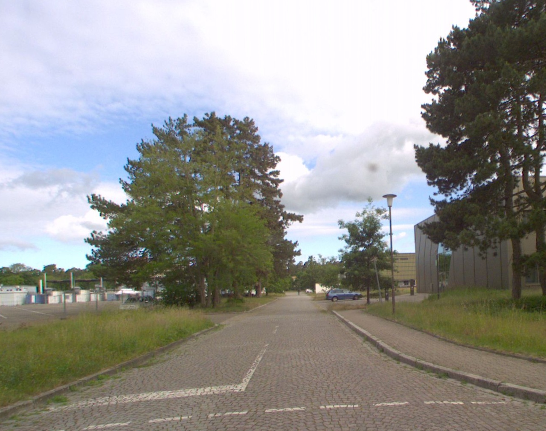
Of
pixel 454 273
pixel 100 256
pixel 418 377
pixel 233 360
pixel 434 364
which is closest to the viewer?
pixel 418 377

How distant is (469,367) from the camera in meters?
6.58

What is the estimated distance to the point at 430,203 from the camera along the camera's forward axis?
2062 cm

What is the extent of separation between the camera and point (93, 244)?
39.3m

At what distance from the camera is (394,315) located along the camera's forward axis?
54.6 feet

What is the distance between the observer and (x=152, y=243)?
111 ft

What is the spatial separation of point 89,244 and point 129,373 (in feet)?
105

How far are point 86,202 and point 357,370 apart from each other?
40.5 metres

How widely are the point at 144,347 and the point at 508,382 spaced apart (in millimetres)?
9706

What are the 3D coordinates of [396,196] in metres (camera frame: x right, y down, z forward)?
(5.58, -0.88, 18.28)

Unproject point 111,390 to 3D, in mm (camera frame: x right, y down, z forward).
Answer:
(-2710, 2985, 7476)

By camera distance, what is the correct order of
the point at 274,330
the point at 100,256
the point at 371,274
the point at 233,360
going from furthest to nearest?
the point at 100,256
the point at 371,274
the point at 274,330
the point at 233,360

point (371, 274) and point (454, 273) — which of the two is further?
point (454, 273)

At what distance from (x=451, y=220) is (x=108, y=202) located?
33.3 meters

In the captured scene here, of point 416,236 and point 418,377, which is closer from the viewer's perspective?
point 418,377

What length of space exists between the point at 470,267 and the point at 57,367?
125 ft

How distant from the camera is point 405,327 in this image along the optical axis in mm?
13149

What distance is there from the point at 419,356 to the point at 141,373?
19.3 feet

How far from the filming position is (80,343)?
1217cm

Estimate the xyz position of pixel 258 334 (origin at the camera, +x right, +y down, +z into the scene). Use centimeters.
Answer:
(-50, 423, 1499)

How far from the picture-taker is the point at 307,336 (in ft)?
43.5

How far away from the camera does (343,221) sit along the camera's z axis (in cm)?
2997

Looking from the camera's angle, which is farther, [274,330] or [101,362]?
[274,330]
